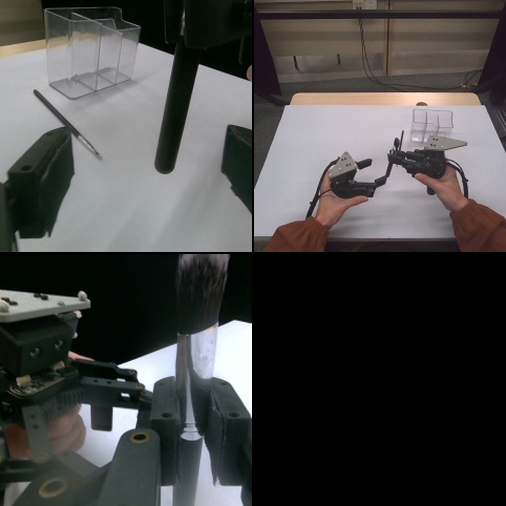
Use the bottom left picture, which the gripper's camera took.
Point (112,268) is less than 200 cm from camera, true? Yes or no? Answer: Yes
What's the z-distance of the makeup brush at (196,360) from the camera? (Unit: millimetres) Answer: Roughly 81 mm from the viewpoint.
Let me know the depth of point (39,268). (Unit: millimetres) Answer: It's roughly 847 mm from the lens.
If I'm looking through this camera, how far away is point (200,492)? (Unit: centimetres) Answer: It's about 22 cm away.
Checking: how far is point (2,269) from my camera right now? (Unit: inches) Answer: Maybe 33 in.
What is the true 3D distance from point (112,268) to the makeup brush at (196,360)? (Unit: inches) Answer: ~35 in
